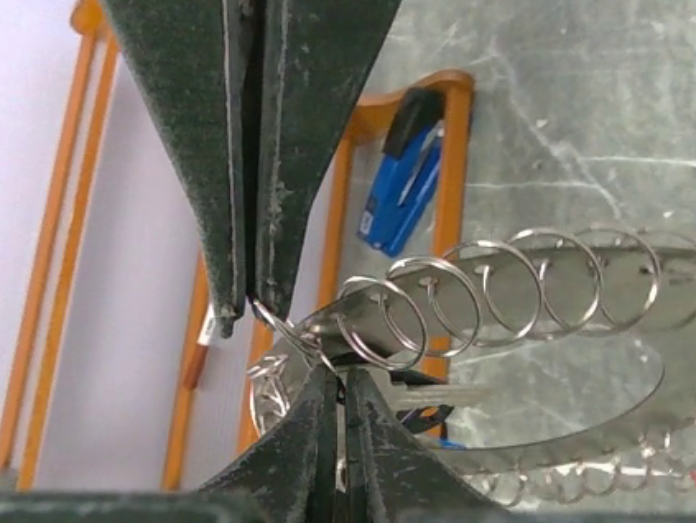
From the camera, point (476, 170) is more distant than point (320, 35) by 451 mm.
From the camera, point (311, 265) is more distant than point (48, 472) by 173 mm.
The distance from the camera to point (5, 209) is 517 mm.
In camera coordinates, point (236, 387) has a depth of 541 mm.
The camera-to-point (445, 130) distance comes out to 566 mm.
